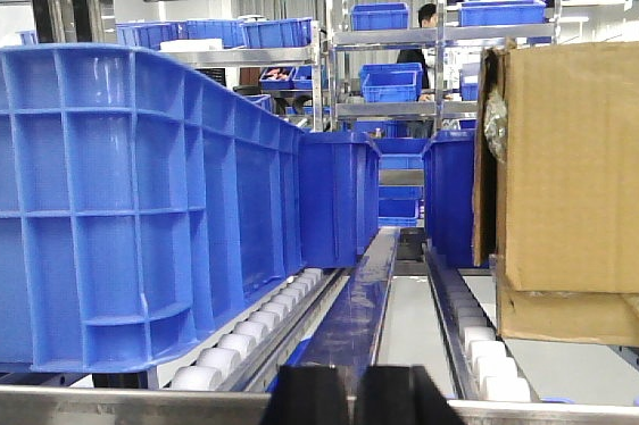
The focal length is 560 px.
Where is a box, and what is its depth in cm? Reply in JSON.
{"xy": [592, 215], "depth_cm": 35.2}
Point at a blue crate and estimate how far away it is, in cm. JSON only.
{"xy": [142, 181], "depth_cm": 28.7}
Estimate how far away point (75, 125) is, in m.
0.273
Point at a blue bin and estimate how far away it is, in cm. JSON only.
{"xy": [337, 161], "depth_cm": 68.5}
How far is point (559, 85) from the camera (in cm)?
35.1
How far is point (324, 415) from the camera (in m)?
0.094
